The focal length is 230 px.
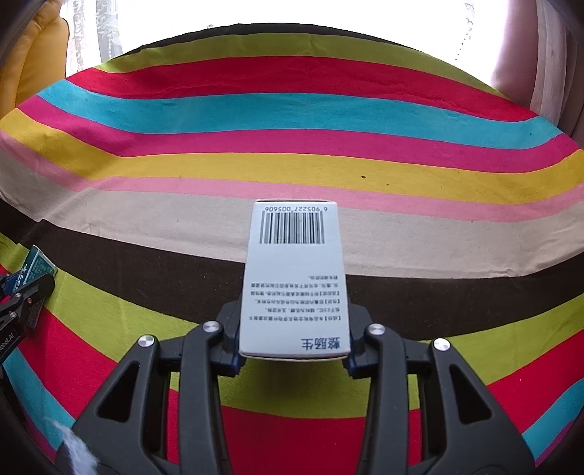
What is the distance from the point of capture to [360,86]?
24.9 cm

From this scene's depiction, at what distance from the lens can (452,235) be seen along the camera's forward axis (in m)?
0.163

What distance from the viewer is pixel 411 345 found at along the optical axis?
7.1cm

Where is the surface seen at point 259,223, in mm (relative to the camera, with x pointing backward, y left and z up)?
(-97, 16, 3)

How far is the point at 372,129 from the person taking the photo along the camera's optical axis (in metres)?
0.231

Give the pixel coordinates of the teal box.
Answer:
(37,265)

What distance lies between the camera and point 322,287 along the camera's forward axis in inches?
3.20

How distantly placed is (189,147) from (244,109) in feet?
0.279

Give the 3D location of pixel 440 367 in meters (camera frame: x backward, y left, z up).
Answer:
(-0.054, -0.049, -0.046)

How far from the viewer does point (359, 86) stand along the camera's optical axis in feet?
0.818

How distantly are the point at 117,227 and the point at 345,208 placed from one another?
0.204m

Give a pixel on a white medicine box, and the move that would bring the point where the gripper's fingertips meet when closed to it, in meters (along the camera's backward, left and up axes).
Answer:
(296, 281), offset (0.046, 0.001, 0.017)

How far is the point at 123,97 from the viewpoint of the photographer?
0.236 m

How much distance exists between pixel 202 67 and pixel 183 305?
12.89 inches

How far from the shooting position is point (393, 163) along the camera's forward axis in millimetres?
211

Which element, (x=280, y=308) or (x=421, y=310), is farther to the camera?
(x=421, y=310)

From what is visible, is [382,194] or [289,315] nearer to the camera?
[289,315]

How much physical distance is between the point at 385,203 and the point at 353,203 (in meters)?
0.030

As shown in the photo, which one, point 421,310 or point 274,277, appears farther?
point 421,310
